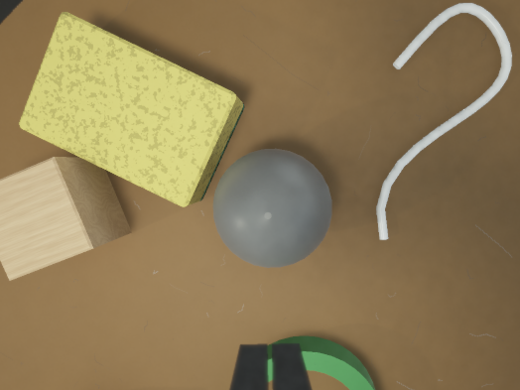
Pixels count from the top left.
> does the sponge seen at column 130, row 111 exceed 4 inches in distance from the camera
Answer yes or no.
Yes.
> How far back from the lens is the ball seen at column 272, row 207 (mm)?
About 204 millimetres.
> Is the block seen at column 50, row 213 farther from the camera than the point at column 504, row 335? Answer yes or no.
No.
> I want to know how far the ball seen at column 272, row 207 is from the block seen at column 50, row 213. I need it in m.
About 0.129 metres.
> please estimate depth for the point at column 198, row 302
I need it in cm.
About 28.5 centimetres.
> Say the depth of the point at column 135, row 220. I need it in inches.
About 11.2 inches.
